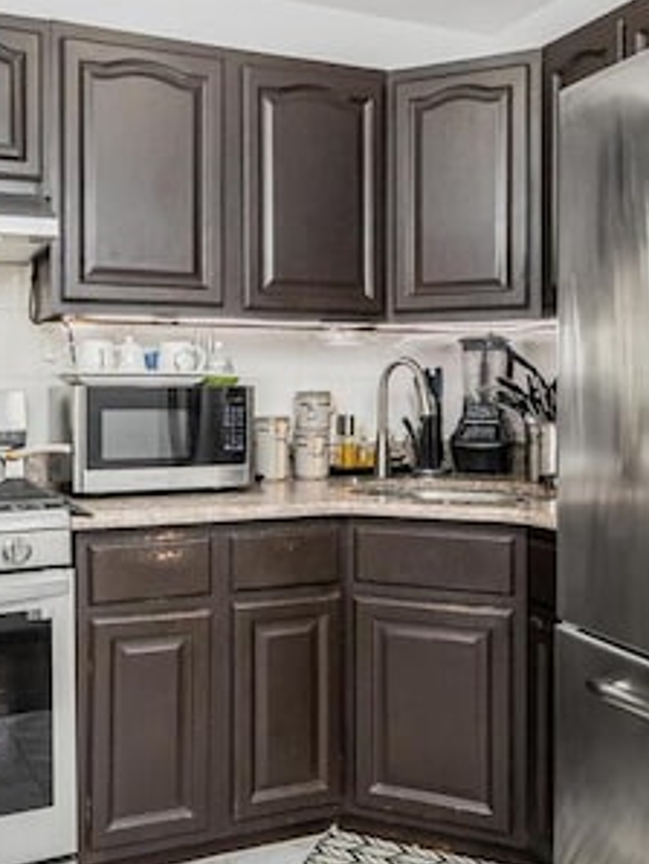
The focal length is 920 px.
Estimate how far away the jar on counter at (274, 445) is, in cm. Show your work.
Edge pixels: (272, 415), (272, 483)
Real size ≈ 22.1 cm
Apparent size = 483 − 415 = 68 px
Depth = focal length × real size ÷ apparent size = 920 × 22.1 ÷ 68 = 299.0 cm
